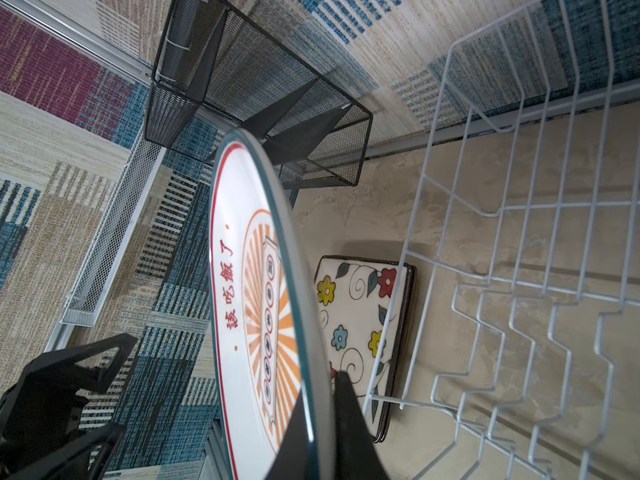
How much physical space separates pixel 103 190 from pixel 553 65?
2.678 feet

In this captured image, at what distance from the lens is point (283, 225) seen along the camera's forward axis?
0.082 meters

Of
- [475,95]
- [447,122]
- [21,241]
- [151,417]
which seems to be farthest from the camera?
[151,417]

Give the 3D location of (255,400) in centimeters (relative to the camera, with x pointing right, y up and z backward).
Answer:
(-4.5, -10.4, -18.9)

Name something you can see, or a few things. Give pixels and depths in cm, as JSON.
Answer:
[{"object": "sunburst plate", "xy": [245, 291], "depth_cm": 19.6}]

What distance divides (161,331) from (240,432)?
61.6cm

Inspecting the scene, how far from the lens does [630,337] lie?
22.4 cm

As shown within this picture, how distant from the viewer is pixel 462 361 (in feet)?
1.054

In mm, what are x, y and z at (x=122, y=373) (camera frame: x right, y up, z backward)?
(-474, -297, -660)

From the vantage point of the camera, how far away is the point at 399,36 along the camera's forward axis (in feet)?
1.131

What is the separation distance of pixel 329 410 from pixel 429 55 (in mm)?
419

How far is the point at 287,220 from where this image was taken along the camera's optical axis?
83mm

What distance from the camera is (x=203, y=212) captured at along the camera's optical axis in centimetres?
72.7

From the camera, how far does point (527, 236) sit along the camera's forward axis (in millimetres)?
304

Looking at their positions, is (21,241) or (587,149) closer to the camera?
(587,149)

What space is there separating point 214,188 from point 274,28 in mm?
327

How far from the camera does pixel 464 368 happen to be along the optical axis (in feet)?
1.040

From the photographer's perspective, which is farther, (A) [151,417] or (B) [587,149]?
(A) [151,417]
